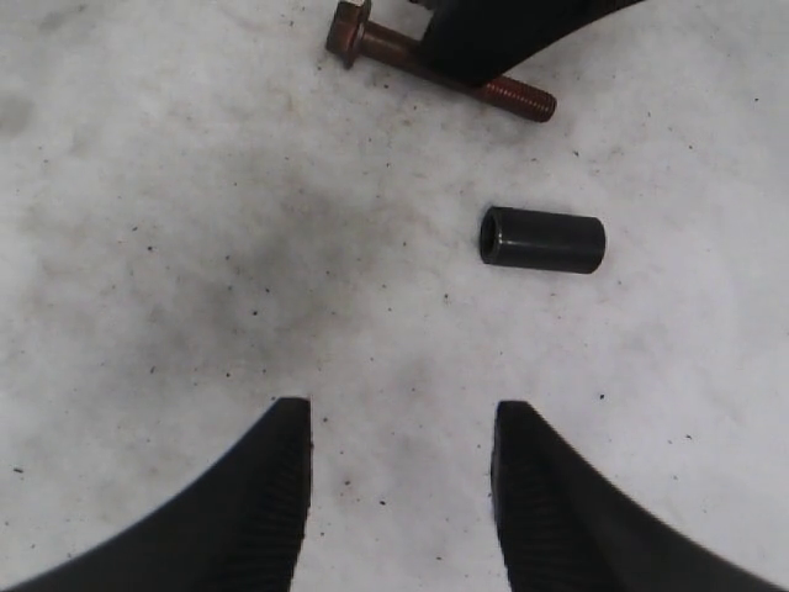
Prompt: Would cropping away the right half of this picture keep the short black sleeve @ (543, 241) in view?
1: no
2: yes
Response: 1: no

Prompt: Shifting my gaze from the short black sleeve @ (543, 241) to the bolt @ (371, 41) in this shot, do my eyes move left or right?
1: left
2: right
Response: 1: left

